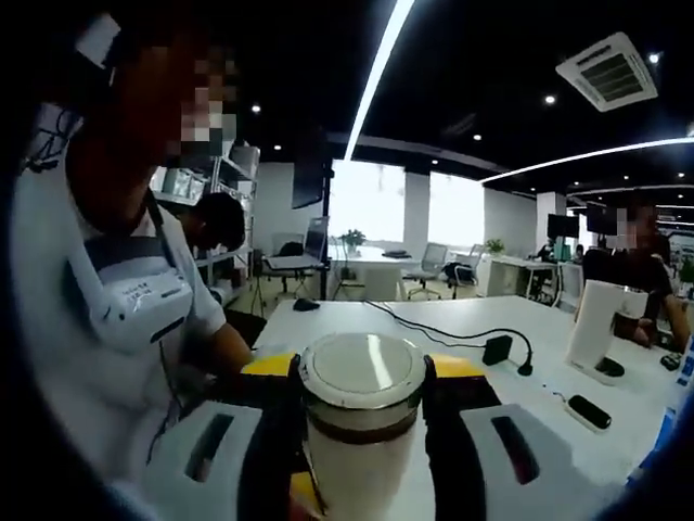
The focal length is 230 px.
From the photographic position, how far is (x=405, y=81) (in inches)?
90.88

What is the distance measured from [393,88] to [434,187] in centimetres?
307.4

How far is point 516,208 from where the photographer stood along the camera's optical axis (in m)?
5.139

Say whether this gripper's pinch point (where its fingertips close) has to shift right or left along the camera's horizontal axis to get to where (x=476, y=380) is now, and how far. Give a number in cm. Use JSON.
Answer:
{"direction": "right", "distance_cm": 3.9}

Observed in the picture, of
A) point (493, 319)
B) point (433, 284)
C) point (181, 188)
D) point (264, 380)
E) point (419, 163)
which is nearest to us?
point (264, 380)

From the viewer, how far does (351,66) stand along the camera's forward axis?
2.045 meters

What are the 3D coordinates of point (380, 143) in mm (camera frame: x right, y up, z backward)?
(427, 2144, -4091)

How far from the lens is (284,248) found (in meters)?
3.173

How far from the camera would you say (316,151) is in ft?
4.001

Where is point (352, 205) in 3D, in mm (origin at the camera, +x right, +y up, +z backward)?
(-114, 1057, -4957)

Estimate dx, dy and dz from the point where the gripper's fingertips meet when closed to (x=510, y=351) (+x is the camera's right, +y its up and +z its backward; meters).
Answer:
(0.396, -0.205, -0.345)

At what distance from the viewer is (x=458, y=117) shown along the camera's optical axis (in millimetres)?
2917

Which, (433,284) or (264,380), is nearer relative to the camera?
(264,380)

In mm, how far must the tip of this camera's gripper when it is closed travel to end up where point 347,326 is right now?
572

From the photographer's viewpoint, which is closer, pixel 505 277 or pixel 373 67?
pixel 373 67

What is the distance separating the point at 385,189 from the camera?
504.7 centimetres

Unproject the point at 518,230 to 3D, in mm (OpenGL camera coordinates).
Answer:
(4411, 636, -5144)

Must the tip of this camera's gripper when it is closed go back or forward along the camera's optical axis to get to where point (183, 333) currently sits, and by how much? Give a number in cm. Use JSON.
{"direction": "forward", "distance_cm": 21.3}

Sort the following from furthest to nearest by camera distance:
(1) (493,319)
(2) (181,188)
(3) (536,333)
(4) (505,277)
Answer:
1. (4) (505,277)
2. (2) (181,188)
3. (1) (493,319)
4. (3) (536,333)

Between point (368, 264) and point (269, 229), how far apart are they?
9.679 feet

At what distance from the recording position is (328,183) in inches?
46.26

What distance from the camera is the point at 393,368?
96mm

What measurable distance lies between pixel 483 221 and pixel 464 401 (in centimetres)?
612.6

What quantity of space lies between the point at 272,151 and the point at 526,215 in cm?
680.4

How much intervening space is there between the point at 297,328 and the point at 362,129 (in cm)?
408.2

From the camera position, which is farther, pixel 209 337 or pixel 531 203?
pixel 531 203

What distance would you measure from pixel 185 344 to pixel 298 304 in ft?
1.534
